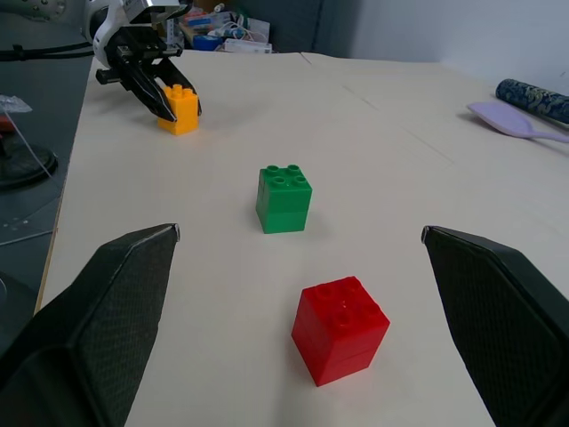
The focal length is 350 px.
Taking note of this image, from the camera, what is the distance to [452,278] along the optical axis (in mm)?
86

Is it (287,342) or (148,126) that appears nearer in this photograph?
(287,342)

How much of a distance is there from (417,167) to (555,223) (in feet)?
0.430

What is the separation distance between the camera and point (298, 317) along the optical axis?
0.171 meters

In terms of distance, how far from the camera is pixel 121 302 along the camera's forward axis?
0.217 ft

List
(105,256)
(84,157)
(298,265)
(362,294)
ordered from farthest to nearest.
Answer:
(84,157), (298,265), (362,294), (105,256)

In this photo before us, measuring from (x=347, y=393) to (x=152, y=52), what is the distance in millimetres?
359

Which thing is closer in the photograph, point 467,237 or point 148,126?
point 467,237

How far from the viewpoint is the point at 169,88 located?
347 mm

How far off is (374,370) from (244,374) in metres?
0.065

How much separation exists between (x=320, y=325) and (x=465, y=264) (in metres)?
0.084

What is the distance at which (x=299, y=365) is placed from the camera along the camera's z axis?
6.70 inches

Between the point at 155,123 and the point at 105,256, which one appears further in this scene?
the point at 155,123

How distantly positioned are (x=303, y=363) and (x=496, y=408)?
0.114 metres

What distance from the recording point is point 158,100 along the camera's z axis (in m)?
0.338

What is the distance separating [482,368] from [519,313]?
1.8cm

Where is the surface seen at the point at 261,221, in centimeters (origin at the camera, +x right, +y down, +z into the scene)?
(-1.3, 0.8, 25.4)

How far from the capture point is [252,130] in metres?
0.390

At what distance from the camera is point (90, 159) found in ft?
0.981

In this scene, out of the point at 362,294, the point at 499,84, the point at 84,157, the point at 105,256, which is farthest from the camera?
the point at 499,84

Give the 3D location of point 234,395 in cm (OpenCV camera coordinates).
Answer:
(-2.0, 8.2, 15.4)

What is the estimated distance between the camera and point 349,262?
0.766ft

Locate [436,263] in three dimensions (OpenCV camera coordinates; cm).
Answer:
(4.3, 1.4, 9.6)
